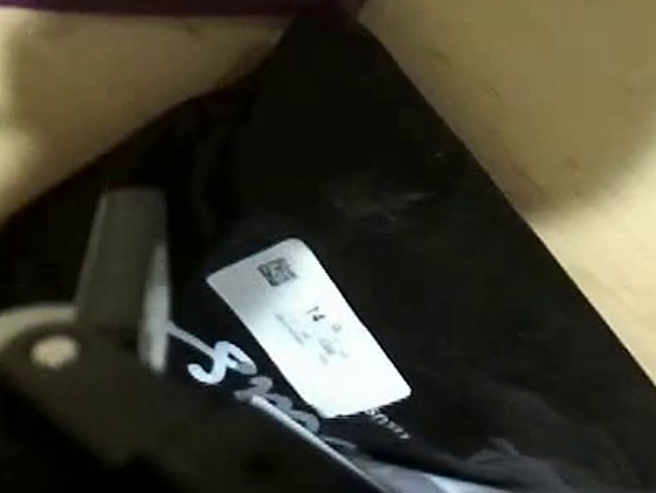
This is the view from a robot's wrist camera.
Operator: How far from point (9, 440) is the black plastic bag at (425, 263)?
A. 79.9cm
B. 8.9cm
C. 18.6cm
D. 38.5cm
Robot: D
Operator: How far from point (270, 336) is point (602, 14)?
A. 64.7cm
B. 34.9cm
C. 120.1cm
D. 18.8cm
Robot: D
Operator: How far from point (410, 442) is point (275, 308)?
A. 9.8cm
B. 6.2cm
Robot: A
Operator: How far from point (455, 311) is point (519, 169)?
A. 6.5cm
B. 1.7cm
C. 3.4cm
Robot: A
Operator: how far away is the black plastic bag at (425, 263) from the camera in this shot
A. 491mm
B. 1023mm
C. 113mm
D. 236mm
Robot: A
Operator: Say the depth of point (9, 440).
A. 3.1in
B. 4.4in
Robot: B
